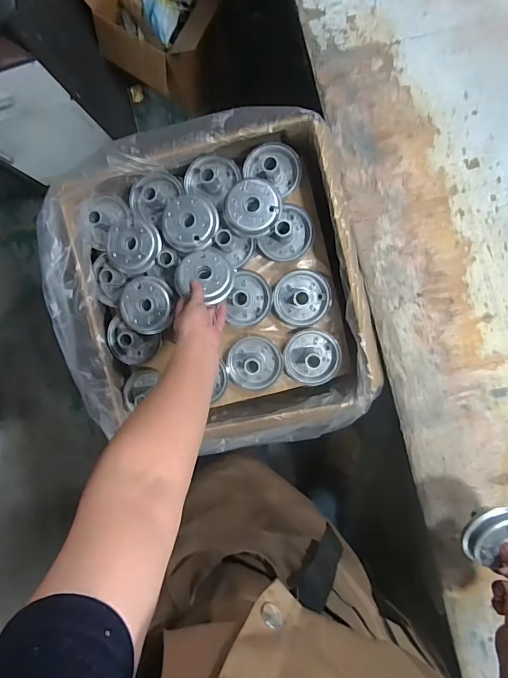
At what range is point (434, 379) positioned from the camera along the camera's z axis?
24.89 inches

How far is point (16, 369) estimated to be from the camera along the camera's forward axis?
1452mm

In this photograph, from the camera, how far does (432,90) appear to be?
2.086ft

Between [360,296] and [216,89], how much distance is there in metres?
1.32

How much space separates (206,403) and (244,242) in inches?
12.81

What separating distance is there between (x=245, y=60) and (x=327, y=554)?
5.343ft

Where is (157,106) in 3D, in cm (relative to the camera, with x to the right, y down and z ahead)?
(-33.9, -81.5, 143.9)

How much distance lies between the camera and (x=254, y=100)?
5.123 ft

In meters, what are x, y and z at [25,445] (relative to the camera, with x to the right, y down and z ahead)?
(-0.824, 0.383, 1.479)

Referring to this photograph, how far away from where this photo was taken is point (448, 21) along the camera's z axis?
0.64 m

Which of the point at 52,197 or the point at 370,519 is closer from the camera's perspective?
the point at 52,197

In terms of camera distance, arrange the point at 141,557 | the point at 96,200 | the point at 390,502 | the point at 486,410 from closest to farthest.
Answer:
the point at 141,557, the point at 486,410, the point at 96,200, the point at 390,502

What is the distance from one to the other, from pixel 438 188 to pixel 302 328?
30.1cm

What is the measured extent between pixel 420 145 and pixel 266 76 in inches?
44.04

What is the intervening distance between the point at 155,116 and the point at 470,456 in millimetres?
1444

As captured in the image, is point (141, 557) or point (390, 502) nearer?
point (141, 557)

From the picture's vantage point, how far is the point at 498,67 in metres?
0.63

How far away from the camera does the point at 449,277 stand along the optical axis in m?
0.63

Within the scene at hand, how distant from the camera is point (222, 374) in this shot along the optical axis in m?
0.70

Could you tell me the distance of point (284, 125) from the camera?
606 mm

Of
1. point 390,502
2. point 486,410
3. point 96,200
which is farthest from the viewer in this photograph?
point 390,502

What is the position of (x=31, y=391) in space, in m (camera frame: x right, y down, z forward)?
(-0.792, 0.186, 1.458)
